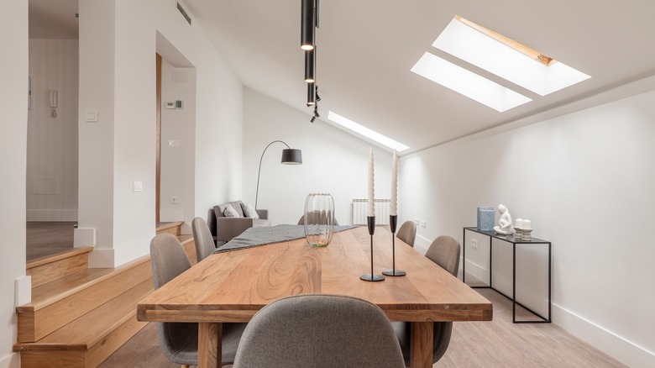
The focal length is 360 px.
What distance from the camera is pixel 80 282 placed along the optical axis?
2.48 metres

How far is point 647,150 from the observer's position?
2074 millimetres

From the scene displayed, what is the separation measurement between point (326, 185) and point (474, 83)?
16.6 ft

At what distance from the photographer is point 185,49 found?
466cm

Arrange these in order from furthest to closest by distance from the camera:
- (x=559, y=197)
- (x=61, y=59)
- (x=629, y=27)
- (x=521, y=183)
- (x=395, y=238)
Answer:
(x=61, y=59) → (x=521, y=183) → (x=559, y=197) → (x=395, y=238) → (x=629, y=27)

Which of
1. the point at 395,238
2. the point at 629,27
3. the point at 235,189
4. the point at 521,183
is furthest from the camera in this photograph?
the point at 235,189

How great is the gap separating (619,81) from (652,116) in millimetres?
290

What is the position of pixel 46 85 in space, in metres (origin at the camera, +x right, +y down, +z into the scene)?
(-3.76, -1.32, 4.84)

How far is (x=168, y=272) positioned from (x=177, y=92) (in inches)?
161

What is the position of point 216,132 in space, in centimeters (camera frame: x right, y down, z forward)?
(-185, -86, 602)

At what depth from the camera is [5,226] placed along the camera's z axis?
1955 mm

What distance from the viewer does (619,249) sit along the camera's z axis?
2.26 metres

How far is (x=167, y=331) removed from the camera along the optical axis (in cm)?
135

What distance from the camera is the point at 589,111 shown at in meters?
2.53

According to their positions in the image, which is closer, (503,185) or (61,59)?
(503,185)

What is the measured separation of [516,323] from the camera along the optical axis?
9.44ft

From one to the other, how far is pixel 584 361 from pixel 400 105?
315 centimetres

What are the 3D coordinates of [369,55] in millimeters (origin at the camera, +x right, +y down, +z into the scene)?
(417, -1267, 3555)

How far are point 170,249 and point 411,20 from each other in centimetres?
225

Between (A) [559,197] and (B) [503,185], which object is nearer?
(A) [559,197]

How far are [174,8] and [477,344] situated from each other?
4634mm

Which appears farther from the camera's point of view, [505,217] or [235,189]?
[235,189]

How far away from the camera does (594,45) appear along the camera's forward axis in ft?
6.55
